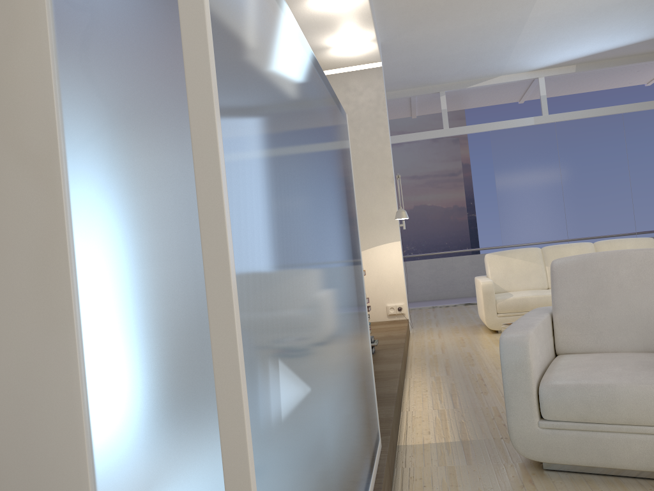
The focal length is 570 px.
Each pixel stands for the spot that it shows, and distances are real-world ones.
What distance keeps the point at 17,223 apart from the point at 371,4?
17.4 feet

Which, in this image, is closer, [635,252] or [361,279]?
[361,279]

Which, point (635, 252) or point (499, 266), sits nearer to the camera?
point (635, 252)

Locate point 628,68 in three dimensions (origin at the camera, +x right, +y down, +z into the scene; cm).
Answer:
(481, -282, 904)

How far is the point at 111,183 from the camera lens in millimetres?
760

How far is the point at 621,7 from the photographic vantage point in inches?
265

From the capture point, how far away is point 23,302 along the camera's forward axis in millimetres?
771

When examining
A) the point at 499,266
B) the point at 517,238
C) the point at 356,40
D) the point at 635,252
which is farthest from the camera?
the point at 517,238

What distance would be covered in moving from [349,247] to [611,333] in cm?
150

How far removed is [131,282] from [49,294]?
116mm

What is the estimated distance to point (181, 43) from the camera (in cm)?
74

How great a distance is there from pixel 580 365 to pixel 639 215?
731 centimetres

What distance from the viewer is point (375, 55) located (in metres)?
6.51

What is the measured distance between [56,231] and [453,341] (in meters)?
5.35

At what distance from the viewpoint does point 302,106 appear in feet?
4.48

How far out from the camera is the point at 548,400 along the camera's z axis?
2.31 m

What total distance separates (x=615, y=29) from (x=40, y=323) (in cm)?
840

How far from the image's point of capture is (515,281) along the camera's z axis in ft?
21.2

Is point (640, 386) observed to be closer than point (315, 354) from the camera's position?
No

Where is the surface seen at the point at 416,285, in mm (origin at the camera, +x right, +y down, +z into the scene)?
(1635, 728, 10323)

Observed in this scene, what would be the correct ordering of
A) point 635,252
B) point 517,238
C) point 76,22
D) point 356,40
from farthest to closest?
1. point 517,238
2. point 356,40
3. point 635,252
4. point 76,22

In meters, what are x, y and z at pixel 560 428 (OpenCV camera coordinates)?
(0.94, 0.74, 2.29)

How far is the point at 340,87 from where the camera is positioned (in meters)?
6.84
